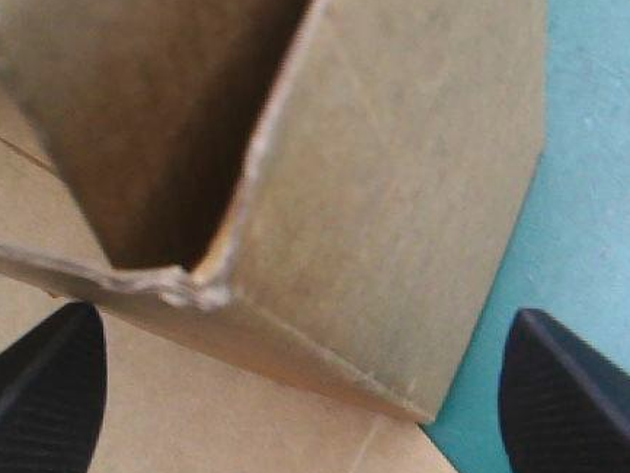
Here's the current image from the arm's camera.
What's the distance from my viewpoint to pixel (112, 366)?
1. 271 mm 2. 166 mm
1. 271 mm
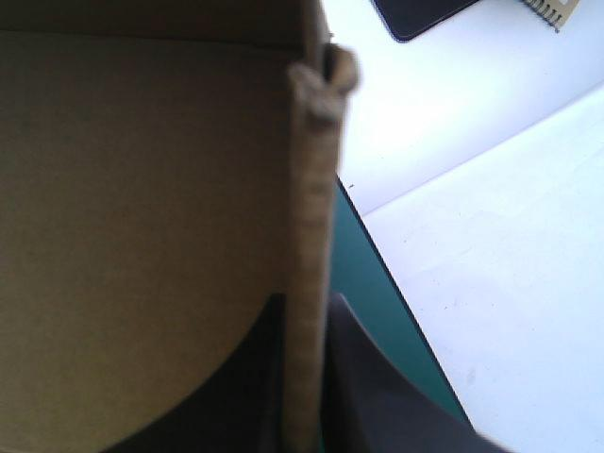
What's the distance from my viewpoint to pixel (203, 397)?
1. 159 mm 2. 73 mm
2. 73 mm
